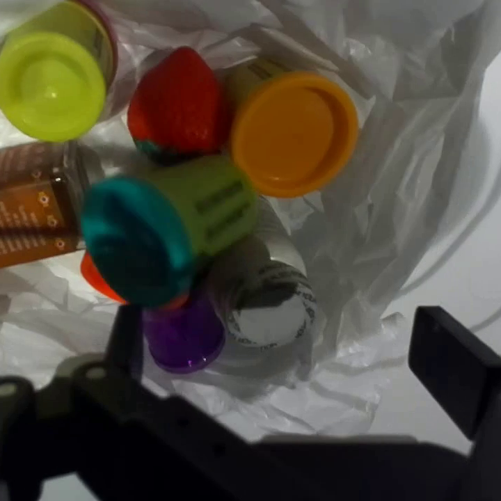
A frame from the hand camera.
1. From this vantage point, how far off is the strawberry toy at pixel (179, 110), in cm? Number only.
19.7
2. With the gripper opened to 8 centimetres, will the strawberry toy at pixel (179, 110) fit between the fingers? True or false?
true
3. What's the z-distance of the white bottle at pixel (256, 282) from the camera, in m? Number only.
0.199
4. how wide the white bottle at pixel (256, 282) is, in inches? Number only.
1.7
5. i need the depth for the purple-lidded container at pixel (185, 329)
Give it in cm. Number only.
22.4
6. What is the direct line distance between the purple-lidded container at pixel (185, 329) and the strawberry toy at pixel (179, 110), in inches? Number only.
3.6
